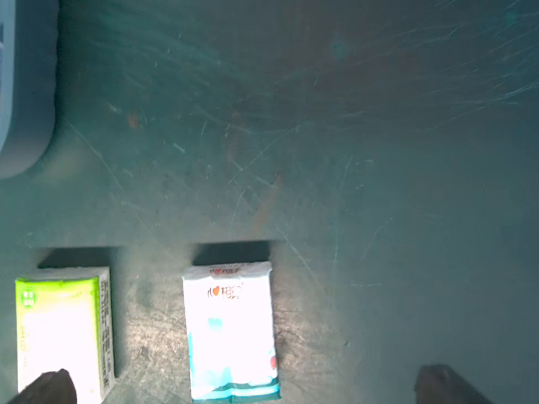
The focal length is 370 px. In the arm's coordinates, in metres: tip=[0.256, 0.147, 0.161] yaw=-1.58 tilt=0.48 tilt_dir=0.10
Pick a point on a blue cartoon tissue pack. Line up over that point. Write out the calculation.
Blue cartoon tissue pack: pixel (225, 292)
Where the gripper would land: (250, 282)
Gap right in the image ≈ -0.015 m
Gap up in the image ≈ -0.005 m
Image right, in the arm's axes = (cos(yaw), sin(yaw)) = (cos(-1.58), sin(-1.58)) = (-0.009, -1.000)
Image up, in the arm's axes = (-sin(yaw), cos(yaw)) = (1.000, -0.009)
Move = gap right × image right + gap up × image up = -0.015 × (-0.009, -1.000) + (-0.005) × (1.000, -0.009) = (-0.005, 0.015) m
New position = tip + move = (0.256, 0.147) + (-0.005, 0.015) = (0.251, 0.162) m
Distance to move = √((-0.005)² + 0.015²) = 0.016 m
Lined up to begin with (within 0.02 m)? 0.016 < 0.02, so yes
